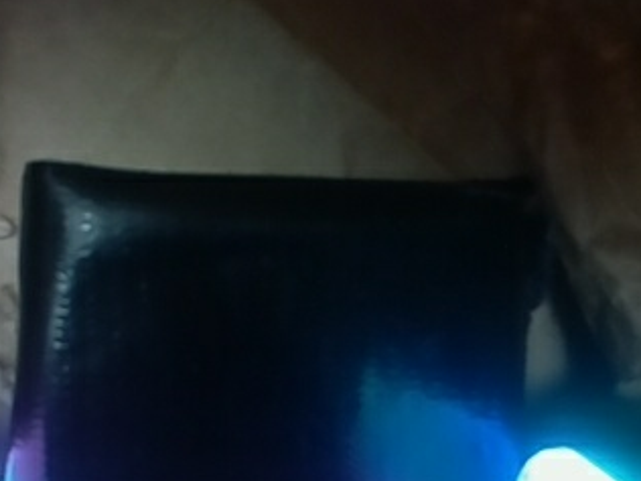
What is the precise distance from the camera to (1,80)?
0.075m

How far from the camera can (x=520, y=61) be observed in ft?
0.302

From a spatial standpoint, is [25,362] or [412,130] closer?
[25,362]

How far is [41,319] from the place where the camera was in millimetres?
70

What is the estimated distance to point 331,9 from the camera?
3.51 inches

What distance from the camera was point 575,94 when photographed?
9.2 cm

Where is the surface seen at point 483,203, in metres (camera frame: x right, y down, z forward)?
(0.020, -0.004, 0.083)

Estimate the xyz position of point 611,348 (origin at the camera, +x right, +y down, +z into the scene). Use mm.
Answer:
(38, 14, 91)

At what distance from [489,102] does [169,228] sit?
1.85 inches

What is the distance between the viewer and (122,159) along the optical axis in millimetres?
79

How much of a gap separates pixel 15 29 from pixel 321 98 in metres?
0.039

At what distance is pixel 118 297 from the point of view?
0.072m

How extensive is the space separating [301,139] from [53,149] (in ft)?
0.102

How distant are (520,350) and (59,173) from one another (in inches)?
2.30

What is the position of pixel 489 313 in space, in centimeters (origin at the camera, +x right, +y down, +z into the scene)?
(2.0, 0.9, 8.3)

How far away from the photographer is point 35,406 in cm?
7.0

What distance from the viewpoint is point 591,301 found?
9.1 centimetres

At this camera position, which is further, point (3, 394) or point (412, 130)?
point (412, 130)

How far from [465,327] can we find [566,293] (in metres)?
0.017

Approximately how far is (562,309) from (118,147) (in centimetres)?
6.0
